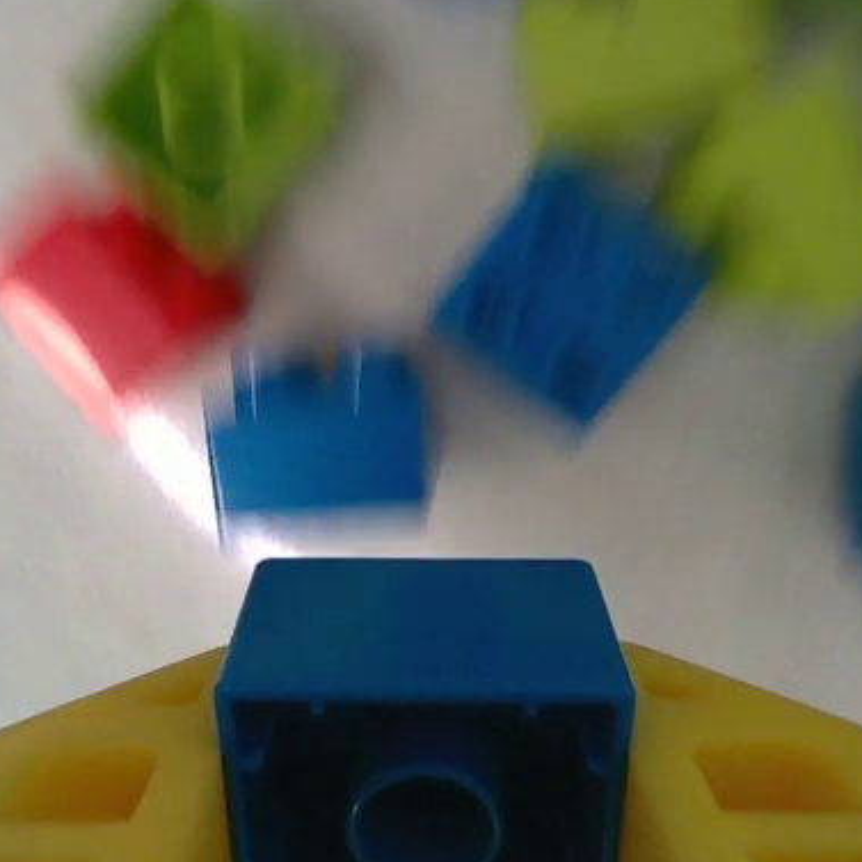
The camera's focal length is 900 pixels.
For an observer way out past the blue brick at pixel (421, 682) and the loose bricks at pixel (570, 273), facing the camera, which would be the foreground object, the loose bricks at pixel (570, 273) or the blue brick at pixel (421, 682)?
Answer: The loose bricks
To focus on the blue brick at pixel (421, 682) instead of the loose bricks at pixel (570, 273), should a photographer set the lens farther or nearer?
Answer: Nearer
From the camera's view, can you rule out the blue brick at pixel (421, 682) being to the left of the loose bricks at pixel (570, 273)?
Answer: No
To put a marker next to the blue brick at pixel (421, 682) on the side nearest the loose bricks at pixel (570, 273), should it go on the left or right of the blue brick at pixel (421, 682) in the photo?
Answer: Right
